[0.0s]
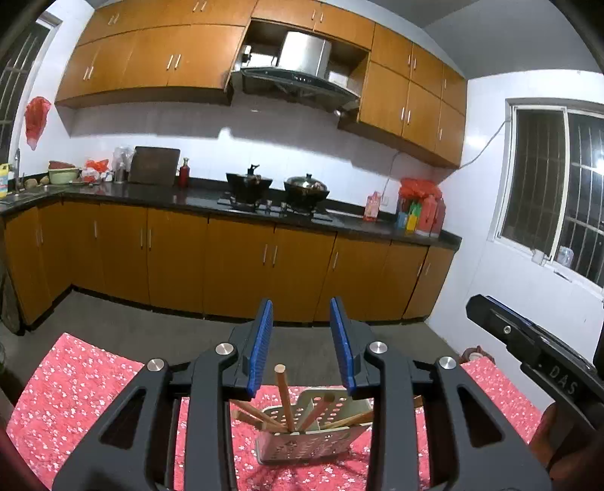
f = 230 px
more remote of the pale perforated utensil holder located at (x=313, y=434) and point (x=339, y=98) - point (x=339, y=98)
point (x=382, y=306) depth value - 1.67 metres
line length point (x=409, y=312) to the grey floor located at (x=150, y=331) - 1.95 metres
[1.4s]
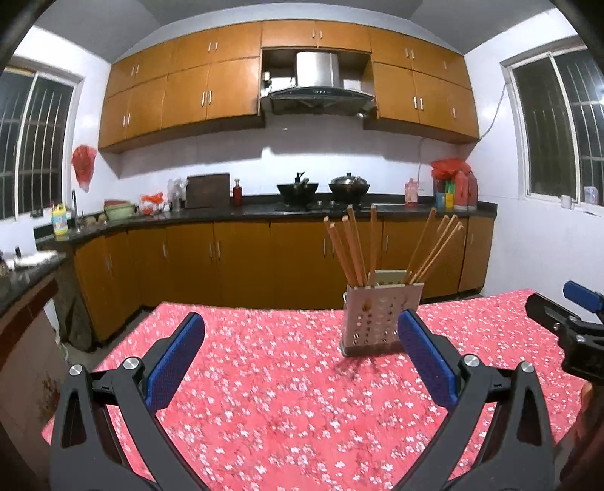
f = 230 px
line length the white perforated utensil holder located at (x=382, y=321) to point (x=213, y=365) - 0.30 metres
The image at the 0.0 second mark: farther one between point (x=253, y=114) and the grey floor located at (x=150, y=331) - point (x=253, y=114)
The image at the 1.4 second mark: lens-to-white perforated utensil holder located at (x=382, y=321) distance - 0.36 metres
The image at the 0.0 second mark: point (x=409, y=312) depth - 1.78 metres
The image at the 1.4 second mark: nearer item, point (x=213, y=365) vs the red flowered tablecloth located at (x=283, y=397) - the red flowered tablecloth located at (x=283, y=397)
